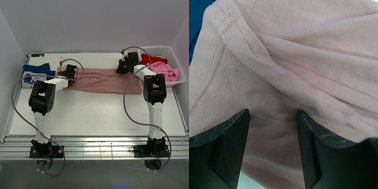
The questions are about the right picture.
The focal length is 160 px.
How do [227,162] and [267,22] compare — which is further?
[267,22]

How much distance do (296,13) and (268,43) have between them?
0.042m

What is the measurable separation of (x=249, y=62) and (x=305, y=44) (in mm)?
59

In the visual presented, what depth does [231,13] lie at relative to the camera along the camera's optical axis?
144 millimetres

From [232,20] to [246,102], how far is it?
0.080 m

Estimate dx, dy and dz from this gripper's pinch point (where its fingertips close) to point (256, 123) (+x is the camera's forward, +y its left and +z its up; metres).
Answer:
(0.008, 0.017, -0.011)

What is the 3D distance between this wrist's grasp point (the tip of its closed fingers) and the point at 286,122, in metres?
0.019

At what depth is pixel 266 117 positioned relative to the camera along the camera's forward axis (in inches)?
6.13

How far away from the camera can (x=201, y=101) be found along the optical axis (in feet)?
0.498

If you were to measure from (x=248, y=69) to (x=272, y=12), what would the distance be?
0.062 m

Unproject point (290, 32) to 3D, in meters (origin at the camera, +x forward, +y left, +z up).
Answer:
(0.153, -0.007, 0.061)

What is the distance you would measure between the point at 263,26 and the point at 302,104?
0.088 meters

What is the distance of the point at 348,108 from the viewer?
0.153m

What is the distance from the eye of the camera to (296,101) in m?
0.155

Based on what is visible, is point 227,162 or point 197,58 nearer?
point 227,162

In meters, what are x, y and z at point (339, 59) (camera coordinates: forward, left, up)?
(0.151, -0.054, 0.034)

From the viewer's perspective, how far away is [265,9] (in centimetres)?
15.5

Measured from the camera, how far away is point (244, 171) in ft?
0.520

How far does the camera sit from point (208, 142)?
6.7 cm

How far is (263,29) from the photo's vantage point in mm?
157

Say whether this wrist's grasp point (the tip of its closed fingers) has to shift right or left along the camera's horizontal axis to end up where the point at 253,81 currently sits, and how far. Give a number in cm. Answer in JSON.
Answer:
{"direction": "left", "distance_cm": 1.9}

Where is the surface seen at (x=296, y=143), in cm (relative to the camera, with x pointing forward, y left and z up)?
(15.7, -1.3, -4.9)

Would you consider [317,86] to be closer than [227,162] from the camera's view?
No

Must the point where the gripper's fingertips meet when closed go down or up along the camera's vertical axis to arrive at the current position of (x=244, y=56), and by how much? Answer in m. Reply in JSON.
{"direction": "up", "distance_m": 0.055}

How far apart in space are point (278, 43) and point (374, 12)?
0.095 metres
